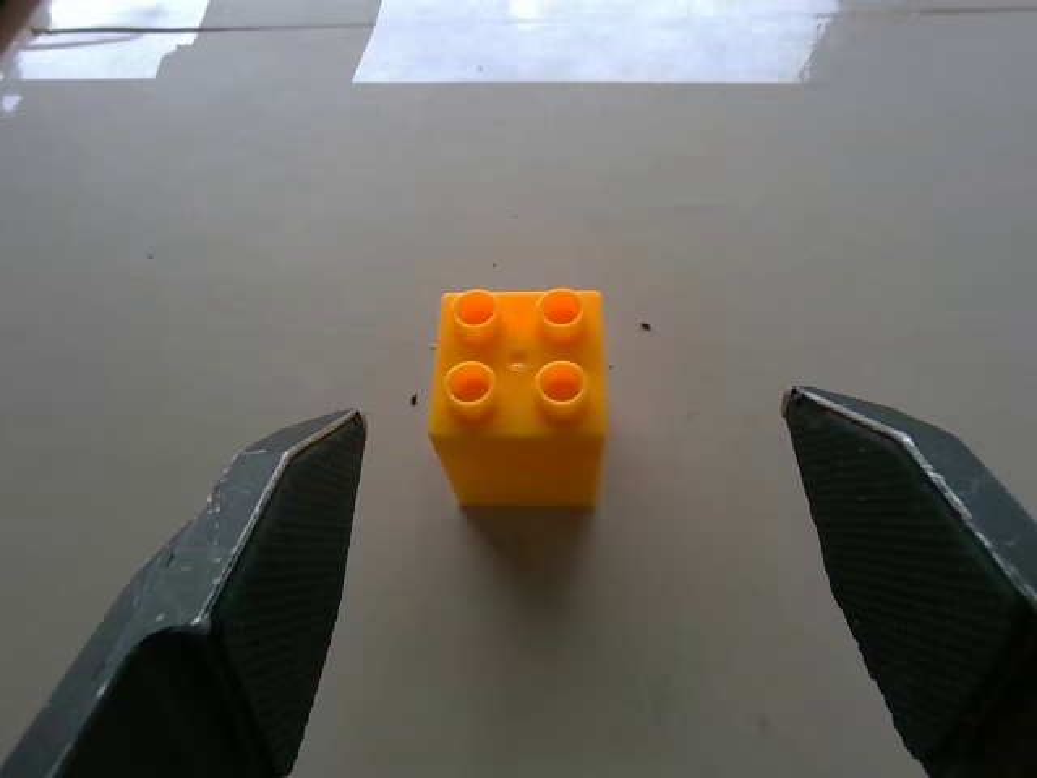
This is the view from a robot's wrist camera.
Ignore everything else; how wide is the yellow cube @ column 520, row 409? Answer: 3.1 centimeters.
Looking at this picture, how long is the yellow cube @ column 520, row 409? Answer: 4.6 centimeters.
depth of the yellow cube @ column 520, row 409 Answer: 11.5 centimeters.
